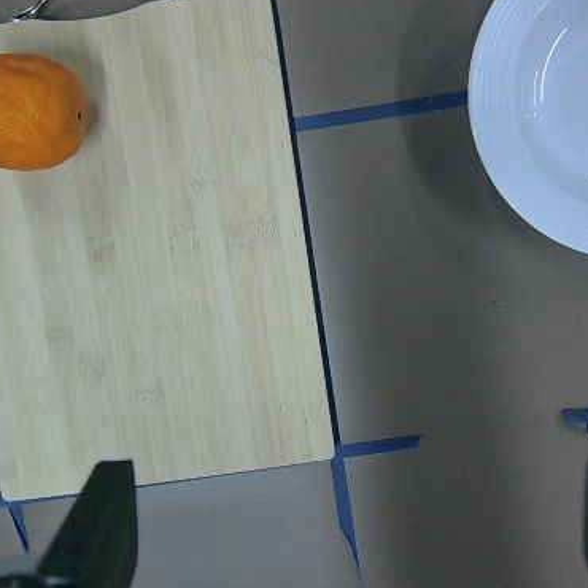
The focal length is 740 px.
lateral correction for the orange @ (23,104) ... 17.7 centimeters to the left.
the orange @ (23,104) axial distance ahead of gripper ... 29.2 centimeters.
